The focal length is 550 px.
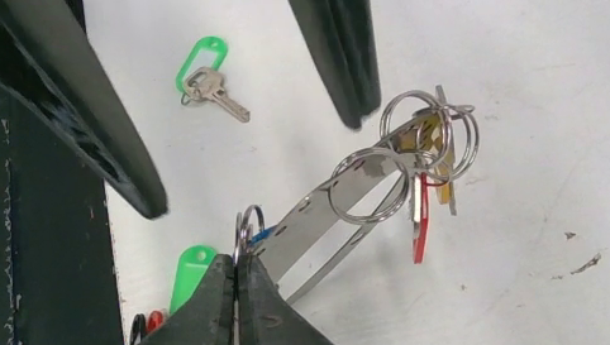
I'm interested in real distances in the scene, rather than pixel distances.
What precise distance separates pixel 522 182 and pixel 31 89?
262 mm

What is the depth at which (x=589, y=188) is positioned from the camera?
0.963 ft

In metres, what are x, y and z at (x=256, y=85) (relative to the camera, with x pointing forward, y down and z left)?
(0.351, -0.055, 0.032)

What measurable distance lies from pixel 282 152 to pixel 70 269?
5.51 inches

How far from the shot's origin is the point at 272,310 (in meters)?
0.100

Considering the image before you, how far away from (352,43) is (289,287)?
0.637 feet

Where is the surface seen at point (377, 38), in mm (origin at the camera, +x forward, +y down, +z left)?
(360, -85, -45)

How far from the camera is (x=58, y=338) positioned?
0.276 metres

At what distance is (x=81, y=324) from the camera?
27.9 cm

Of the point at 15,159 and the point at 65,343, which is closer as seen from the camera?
the point at 65,343

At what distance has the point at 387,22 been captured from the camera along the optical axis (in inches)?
14.45

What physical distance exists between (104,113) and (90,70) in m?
0.012

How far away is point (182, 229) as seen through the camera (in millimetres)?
303

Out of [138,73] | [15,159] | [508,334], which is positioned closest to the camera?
[508,334]

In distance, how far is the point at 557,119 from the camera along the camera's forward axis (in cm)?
31.7

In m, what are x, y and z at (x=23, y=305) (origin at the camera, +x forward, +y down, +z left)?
(0.287, 0.075, 0.158)

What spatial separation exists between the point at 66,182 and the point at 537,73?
28.8cm

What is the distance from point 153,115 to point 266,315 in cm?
27.2

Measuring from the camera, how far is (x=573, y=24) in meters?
0.351

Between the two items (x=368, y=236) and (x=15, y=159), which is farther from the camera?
(x=15, y=159)

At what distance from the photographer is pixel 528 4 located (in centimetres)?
36.3

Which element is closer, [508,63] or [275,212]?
[275,212]

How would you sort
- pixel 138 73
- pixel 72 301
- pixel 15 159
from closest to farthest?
pixel 72 301, pixel 15 159, pixel 138 73
